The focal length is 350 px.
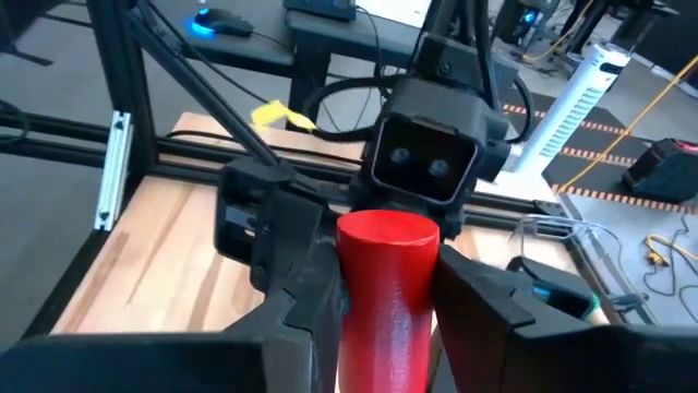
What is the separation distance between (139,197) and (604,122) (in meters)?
4.09

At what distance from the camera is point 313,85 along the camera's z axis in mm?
806

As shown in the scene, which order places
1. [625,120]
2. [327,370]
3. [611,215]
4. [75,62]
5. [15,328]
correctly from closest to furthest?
1. [327,370]
2. [15,328]
3. [75,62]
4. [611,215]
5. [625,120]

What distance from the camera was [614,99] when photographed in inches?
154.97

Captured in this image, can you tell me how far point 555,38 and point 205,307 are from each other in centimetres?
562.8

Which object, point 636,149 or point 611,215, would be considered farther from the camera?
point 636,149

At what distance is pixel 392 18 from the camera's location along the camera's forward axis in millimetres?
837

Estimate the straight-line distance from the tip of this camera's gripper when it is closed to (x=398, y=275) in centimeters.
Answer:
1.9

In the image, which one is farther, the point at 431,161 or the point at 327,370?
the point at 431,161

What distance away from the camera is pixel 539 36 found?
466.1 centimetres

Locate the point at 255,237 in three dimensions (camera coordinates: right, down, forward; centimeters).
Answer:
(-4.9, 1.9, 17.4)

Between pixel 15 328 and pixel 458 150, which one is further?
pixel 15 328

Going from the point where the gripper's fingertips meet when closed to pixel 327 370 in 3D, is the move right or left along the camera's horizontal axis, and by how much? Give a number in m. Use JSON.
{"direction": "left", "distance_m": 0.017}

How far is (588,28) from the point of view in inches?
172.87

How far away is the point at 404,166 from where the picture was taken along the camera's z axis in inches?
6.62

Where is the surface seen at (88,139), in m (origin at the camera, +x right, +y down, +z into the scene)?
(-0.400, -0.090, 0.524)

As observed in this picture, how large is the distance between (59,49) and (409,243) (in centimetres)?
276.2

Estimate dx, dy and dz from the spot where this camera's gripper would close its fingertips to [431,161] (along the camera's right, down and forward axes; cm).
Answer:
(2.4, -3.6, 5.3)

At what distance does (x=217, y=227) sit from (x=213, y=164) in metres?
0.41

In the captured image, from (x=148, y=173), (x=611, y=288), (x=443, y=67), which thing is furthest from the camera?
(x=611, y=288)

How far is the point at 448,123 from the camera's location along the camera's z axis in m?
0.15

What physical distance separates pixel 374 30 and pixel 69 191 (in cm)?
135.8

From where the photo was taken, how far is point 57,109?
169.0 cm

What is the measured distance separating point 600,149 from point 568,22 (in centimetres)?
250.6

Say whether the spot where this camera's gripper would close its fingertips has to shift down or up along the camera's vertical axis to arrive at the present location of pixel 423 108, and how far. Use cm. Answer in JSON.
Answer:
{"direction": "up", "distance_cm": 5.9}

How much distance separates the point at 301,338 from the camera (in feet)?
0.19

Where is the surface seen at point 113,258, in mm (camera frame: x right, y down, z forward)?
(-292, 71, 423)
